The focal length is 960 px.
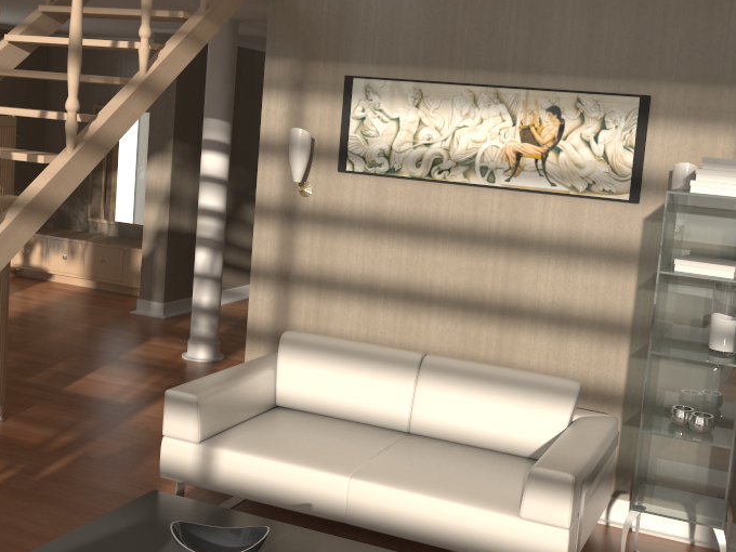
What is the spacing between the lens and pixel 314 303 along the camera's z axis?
5060mm

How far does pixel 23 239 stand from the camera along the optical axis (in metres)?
3.69

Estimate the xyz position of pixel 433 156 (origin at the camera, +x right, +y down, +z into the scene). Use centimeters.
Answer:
(32, -59, 468)

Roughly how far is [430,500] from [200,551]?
2.96 ft

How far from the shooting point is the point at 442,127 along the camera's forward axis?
15.2ft

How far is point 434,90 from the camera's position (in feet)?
15.2

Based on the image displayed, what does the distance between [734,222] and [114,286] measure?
21.7 ft

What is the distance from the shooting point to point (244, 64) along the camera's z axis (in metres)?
8.83

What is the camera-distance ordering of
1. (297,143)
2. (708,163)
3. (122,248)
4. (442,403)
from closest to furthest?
1. (708,163)
2. (442,403)
3. (297,143)
4. (122,248)

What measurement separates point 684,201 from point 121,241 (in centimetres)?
651

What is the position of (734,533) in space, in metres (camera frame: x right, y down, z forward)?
(1.64, 1.15, 4.27)

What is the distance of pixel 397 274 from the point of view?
4842 mm

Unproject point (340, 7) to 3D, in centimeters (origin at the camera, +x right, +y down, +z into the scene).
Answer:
(-14, -136, 482)

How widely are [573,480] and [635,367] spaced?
1.12 m

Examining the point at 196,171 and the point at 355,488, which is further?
the point at 196,171

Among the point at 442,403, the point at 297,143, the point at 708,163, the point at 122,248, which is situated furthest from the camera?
the point at 122,248

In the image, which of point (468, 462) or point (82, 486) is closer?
point (468, 462)

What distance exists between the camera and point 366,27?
4.77 m

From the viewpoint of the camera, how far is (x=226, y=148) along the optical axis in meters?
6.76

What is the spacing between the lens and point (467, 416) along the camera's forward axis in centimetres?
423

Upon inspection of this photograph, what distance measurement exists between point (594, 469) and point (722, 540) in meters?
0.56

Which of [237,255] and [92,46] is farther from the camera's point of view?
[237,255]

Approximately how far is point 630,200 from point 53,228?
23.2 feet
